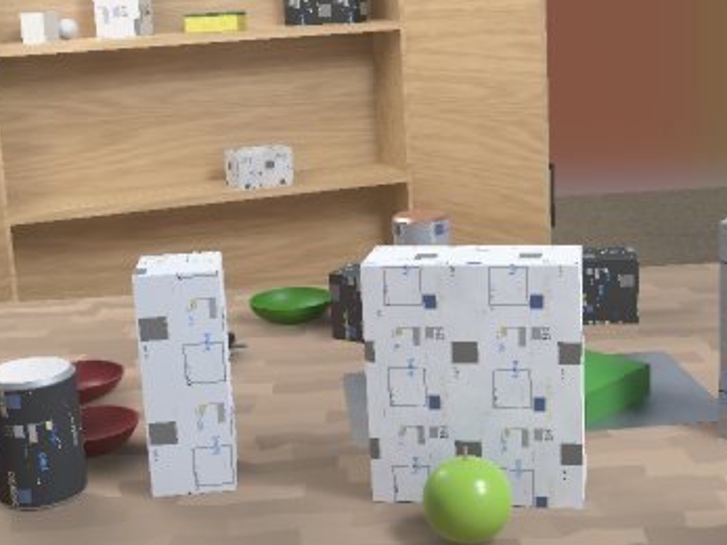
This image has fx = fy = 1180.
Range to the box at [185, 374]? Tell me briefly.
The camera is 96 cm from the box at [185, 374].
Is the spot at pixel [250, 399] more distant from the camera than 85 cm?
Yes.
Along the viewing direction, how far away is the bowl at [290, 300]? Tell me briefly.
About 152 cm from the camera.
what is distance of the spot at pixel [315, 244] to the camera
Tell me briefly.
The spot at pixel [315, 244] sits about 265 cm away.
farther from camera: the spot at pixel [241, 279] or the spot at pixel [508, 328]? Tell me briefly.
The spot at pixel [241, 279] sits farther back.
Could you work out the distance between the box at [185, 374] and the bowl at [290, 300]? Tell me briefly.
56 cm
